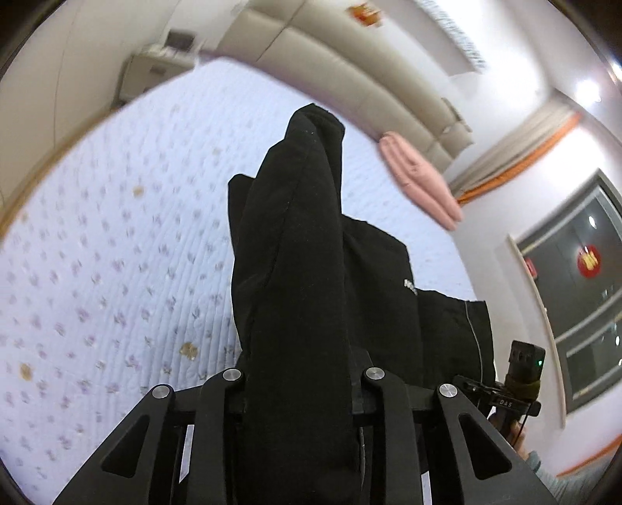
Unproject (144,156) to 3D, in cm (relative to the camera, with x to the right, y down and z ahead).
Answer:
(-29.1, -19.5, 32.9)

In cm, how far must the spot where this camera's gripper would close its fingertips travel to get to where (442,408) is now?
8.7

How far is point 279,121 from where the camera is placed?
724mm

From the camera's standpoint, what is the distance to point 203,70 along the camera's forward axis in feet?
2.168

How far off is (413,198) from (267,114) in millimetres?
847

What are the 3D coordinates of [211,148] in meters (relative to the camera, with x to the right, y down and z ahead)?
(-0.205, -0.252, 0.448)

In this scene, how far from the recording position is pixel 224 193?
1.323ft

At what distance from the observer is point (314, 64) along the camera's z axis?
3.376 feet

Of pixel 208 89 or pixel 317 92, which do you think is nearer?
pixel 208 89

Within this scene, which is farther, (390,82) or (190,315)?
(390,82)

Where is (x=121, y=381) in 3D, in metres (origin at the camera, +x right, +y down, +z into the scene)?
(-0.197, 0.125, 0.177)

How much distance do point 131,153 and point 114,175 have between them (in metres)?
0.068

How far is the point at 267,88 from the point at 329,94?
475 mm

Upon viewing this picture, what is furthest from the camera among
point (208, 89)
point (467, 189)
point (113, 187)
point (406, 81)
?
point (467, 189)

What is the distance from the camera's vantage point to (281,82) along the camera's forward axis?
3.564 feet

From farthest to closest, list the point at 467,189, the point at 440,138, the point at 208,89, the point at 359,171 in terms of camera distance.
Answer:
1. the point at 467,189
2. the point at 440,138
3. the point at 359,171
4. the point at 208,89

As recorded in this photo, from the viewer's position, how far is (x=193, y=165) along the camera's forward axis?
39.1cm

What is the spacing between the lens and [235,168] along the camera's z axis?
457 mm

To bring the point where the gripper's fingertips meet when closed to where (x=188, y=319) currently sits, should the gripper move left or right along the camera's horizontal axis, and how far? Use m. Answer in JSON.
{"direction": "left", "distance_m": 0.143}

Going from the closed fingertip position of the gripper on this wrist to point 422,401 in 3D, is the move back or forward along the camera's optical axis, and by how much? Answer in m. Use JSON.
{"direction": "back", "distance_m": 0.068}

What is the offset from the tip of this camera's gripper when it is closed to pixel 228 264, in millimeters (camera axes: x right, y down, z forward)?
(-114, -35, 208)

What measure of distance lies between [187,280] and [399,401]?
0.962 feet

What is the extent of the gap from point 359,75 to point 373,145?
1.545ft

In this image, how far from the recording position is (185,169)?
1.230 feet

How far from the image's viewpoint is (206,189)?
38.2cm

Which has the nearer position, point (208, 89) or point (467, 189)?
point (208, 89)

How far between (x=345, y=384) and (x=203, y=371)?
0.233 m
